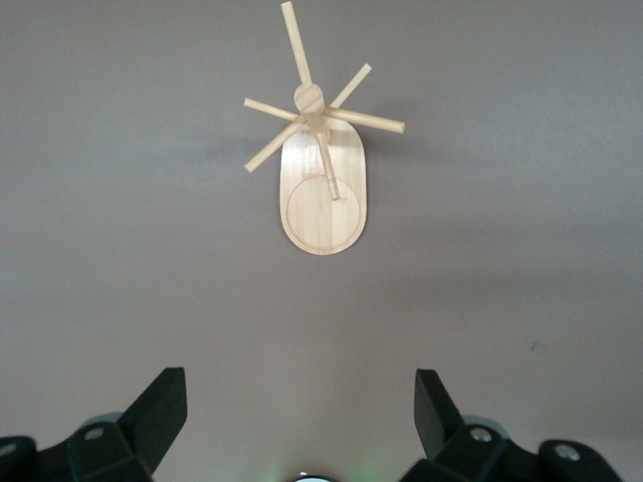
The point at (203, 371) is how far from the camera? Tell me briefly. -> Close to 68.8 cm.
Is the camera more than 50 cm away from the point at (189, 83)? -> yes
Depth to the point at (362, 296), please. Answer in a sentence. -> I'd estimate 65.5 cm.
So how far away from us is the point at (609, 35) in this picture? Answer in a sentence. -> I'd estimate 57.8 cm.
